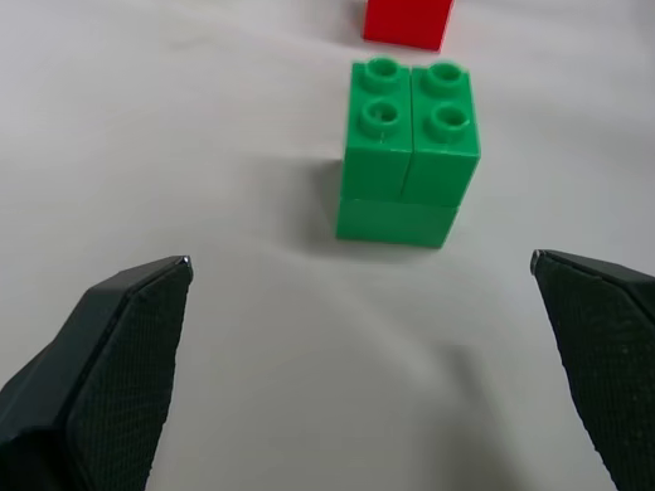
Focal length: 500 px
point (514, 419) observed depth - 0.113 meters.
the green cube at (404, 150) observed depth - 0.115 meters.
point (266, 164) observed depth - 0.156 meters.
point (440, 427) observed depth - 0.112 meters.
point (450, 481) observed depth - 0.104 meters.
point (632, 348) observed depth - 0.071 meters.
